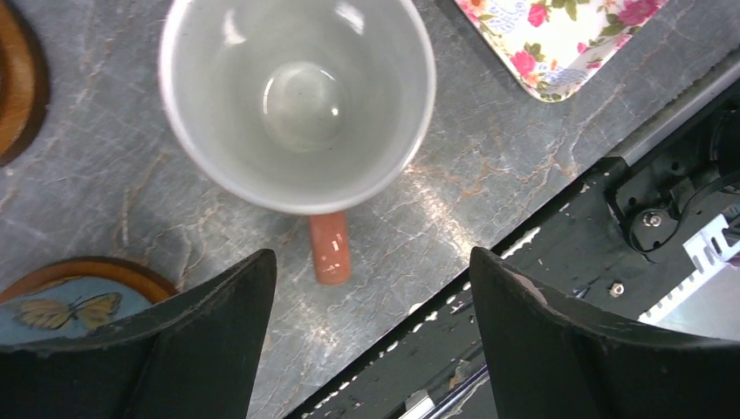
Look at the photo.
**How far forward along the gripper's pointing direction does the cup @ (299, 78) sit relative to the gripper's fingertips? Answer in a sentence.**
In the pointing direction, the distance still to close between the jaws and the cup is 0.109 m.

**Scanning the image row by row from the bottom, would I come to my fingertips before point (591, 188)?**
Yes.

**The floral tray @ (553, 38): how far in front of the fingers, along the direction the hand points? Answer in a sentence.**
Along the tool axis, the floral tray sits beyond the tool tip by 0.154 m.

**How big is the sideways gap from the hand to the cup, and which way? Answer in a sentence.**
The left/right displacement of the cup relative to the tool tip is 0.040 m to the left.

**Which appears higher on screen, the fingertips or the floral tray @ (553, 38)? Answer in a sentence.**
In the picture, the floral tray @ (553, 38) appears higher than the fingertips.

